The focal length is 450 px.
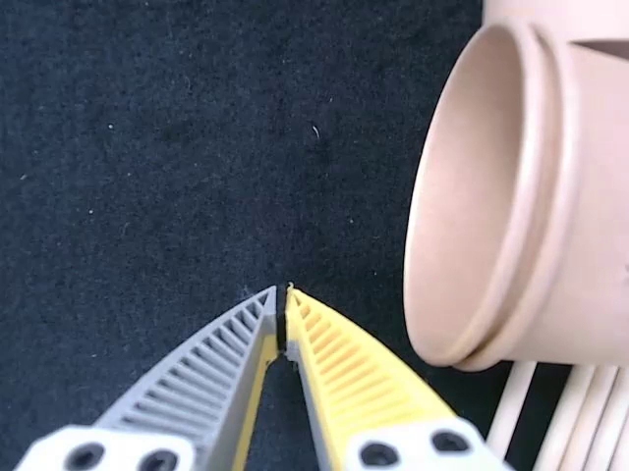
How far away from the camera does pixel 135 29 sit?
5.73 inches

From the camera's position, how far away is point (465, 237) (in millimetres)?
129

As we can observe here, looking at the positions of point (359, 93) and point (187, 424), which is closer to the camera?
point (187, 424)

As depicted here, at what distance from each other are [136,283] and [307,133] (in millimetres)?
70

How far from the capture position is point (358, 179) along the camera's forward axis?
0.454ft

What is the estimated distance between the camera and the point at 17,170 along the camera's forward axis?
0.141 meters

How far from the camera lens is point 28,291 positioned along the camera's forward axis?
137 millimetres

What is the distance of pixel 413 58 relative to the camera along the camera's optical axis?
0.142m

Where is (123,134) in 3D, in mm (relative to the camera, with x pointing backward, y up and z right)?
(-142, 30, -57)

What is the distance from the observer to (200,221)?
138 mm

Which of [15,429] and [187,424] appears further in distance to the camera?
[15,429]

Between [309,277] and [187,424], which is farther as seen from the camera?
[309,277]

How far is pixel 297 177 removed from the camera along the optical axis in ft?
0.456

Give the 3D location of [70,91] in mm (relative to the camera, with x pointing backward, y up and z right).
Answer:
(-144, 44, -75)

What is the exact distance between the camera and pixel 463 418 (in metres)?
0.130

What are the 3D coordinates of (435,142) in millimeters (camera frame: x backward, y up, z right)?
(-133, 26, 39)

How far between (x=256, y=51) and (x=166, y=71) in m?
0.029

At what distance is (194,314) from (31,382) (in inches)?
2.06

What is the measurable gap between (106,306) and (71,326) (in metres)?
0.012

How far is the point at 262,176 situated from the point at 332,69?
0.041 m

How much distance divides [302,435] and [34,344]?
0.277ft
